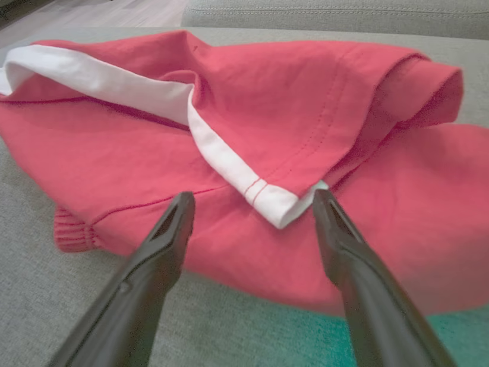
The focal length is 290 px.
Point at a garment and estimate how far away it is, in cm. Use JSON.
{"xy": [139, 119], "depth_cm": 16.4}
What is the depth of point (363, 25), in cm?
42.8
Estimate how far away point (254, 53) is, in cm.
13.4
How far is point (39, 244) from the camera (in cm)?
16.1
